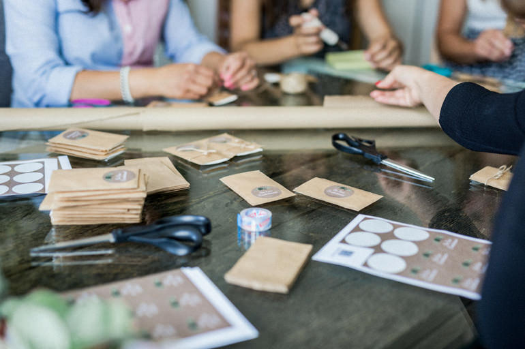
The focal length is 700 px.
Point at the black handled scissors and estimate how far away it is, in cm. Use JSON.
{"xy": [150, 234], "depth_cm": 80.4}
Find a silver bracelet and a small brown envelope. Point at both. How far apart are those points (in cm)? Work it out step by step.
Silver bracelet: pixel (125, 84), depth ~ 135.4 cm
Small brown envelope: pixel (337, 193), depth ~ 93.5 cm
Difference in the image plane ~ 41.4 cm
Depth difference = 135.4 - 93.5 = 41.9 cm
Straight-line distance = sqrt(difference in the image plane**2 + depth difference**2) = sqrt(41.4**2 + 41.9**2) = 58.9 cm
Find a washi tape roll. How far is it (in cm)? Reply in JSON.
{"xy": [254, 219], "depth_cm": 84.1}
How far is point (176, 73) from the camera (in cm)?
137.2
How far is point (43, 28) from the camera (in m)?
1.375
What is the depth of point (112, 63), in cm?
158.9
